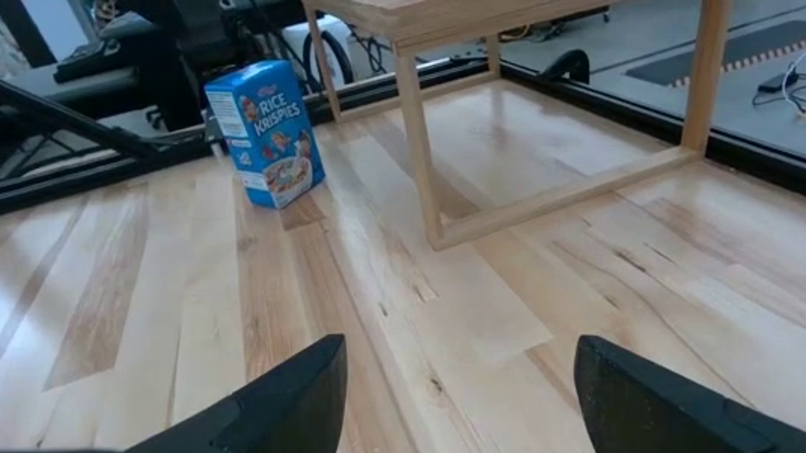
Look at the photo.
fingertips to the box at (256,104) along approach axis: 369 millimeters
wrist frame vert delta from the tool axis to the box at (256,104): Up 47 millimeters
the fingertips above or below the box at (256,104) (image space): Below
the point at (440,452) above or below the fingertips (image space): Below
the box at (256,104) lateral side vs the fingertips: Left
